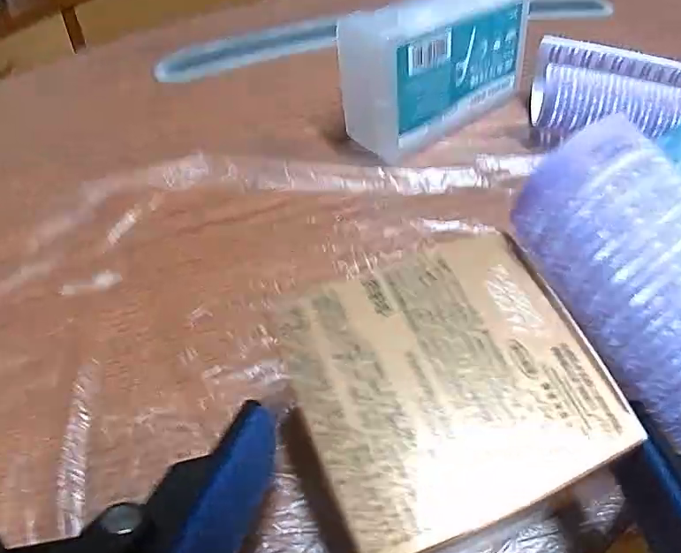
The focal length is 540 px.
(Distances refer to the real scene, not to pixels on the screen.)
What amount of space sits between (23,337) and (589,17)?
0.33 meters

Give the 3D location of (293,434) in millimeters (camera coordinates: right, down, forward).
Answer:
(-14, 42, 142)

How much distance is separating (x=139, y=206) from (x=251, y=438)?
12.7 cm

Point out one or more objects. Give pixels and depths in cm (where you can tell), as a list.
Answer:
- grey-blue long handle (268,45): 26.5 cm
- purple hair roller (666,284): 8.8 cm
- tan printed card (445,398): 9.6 cm
- clear floss-pick box (436,63)
- plastic-covered brown table (3,275): 18.6 cm

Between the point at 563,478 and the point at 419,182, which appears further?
the point at 419,182

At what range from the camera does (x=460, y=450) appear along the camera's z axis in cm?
9.0

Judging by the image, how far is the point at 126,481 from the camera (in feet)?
0.45

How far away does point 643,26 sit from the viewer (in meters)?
0.27

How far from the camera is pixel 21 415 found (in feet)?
0.49

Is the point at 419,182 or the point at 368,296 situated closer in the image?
the point at 368,296

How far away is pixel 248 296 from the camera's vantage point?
17.0cm

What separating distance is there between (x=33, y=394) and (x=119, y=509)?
100 mm

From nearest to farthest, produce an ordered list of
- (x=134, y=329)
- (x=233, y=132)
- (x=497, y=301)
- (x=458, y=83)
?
1. (x=497, y=301)
2. (x=134, y=329)
3. (x=458, y=83)
4. (x=233, y=132)

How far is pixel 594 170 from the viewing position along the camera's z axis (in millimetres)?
98

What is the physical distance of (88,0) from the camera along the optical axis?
1.21m

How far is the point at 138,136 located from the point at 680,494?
23.6 cm

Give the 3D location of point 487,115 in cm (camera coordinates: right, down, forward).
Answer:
(6.0, -6.8, 21.5)

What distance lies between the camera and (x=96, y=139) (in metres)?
0.23
